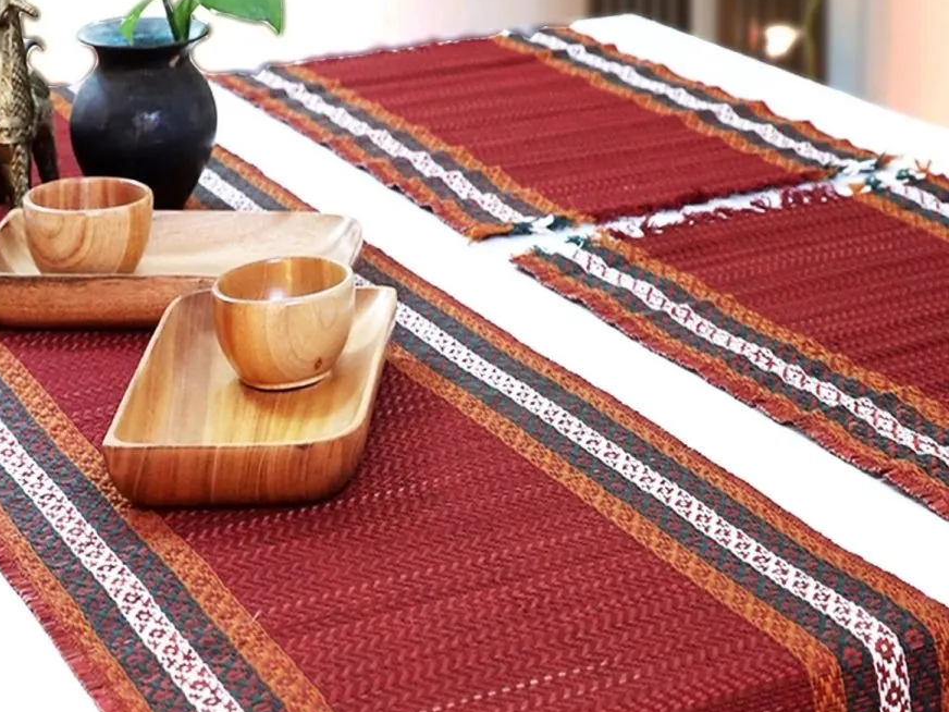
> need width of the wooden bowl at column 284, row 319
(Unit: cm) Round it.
8 centimetres.
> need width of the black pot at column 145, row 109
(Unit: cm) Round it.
9 centimetres.
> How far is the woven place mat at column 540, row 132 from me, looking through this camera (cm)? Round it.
218 centimetres.
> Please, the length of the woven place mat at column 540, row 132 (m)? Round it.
0.45 metres.
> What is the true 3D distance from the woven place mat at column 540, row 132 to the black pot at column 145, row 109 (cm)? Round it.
35 centimetres.
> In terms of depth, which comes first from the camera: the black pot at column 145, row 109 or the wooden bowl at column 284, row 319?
The wooden bowl.
